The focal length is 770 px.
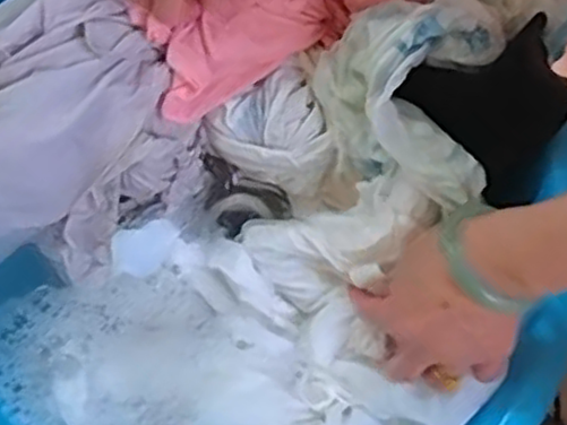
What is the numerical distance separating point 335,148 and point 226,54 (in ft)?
0.344

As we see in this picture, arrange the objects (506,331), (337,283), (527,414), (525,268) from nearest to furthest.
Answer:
(525,268) → (506,331) → (527,414) → (337,283)

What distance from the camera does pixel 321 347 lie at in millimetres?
583

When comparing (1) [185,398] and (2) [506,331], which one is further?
(1) [185,398]

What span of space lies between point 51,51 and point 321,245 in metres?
0.239

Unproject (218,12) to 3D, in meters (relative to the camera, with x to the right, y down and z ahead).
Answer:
(-0.047, -0.145, 0.547)

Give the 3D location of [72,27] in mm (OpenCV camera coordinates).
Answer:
(-152, -133, 537)

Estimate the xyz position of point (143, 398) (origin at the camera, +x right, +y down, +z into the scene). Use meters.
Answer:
(-0.104, 0.136, 0.581)

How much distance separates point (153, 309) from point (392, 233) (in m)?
0.192

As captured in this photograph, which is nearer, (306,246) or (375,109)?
(375,109)

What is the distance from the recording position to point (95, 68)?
0.544 m

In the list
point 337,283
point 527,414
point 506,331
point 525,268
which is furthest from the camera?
point 337,283

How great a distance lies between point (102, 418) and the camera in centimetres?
57.1

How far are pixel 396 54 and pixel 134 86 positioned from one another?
194 millimetres

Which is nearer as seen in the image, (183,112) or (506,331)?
(506,331)

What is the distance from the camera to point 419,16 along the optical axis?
0.486 meters

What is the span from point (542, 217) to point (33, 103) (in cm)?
33.8

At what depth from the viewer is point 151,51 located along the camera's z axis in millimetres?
561

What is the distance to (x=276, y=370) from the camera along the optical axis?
1.925 ft

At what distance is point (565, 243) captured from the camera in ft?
1.270

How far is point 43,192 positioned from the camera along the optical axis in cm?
55.3

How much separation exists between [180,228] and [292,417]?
157 millimetres

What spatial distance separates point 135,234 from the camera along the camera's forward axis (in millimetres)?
584
